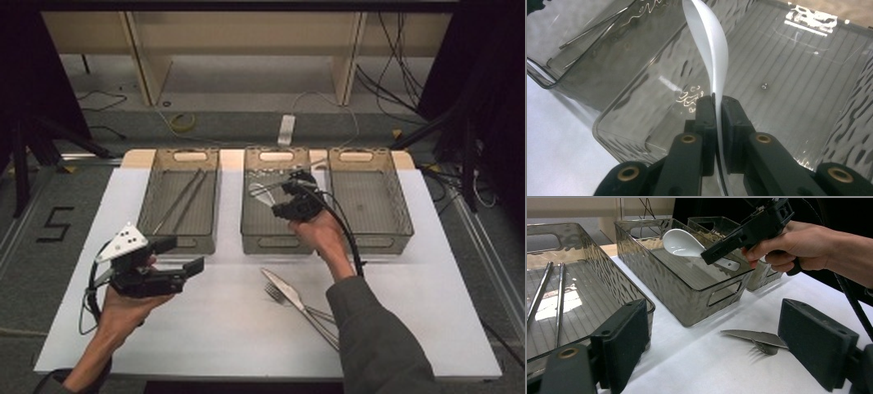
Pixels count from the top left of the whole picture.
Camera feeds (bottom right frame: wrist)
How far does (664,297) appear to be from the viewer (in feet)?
0.985

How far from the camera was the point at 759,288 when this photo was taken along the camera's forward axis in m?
0.420

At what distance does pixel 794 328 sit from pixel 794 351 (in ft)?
0.034

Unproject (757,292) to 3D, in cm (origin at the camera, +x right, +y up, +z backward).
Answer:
(13.2, 0.9, -40.7)

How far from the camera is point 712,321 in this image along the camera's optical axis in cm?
30.7

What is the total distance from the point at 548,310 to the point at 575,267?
0.375ft

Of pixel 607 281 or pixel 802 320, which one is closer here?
pixel 802 320

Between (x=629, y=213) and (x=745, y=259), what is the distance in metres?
1.186

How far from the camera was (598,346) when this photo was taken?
0.207 feet

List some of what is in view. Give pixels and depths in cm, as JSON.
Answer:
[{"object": "knife", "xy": [755, 337], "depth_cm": 28.3}]

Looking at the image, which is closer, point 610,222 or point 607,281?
point 607,281

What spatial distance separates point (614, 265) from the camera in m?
0.245

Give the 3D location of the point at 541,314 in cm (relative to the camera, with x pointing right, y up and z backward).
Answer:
(-22.1, -2.5, -24.4)

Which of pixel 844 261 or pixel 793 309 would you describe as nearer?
pixel 793 309

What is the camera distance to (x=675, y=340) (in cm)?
26.1

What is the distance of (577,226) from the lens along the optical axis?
1.026 ft

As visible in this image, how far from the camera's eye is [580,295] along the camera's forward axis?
28.4 cm

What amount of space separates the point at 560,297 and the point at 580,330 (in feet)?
0.254
